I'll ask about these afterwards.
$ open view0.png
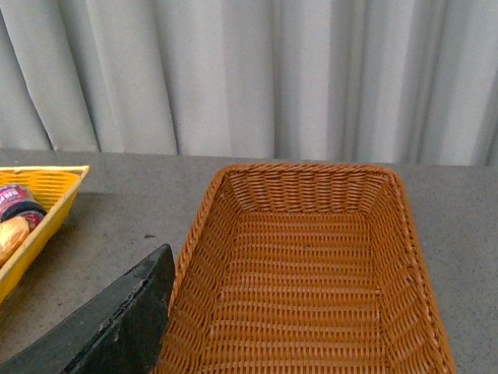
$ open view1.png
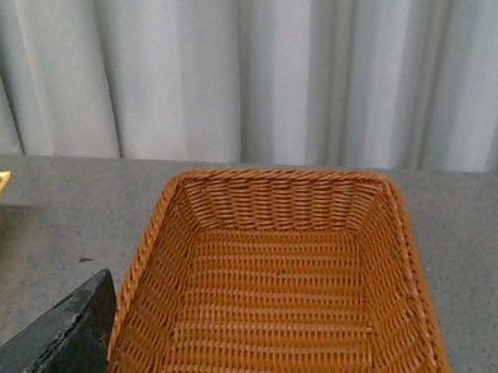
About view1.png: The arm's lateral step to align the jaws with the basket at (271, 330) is nine millimetres left.
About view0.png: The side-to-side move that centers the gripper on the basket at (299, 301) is nine millimetres left.
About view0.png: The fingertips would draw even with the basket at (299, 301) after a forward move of two hundred nineteen millimetres.
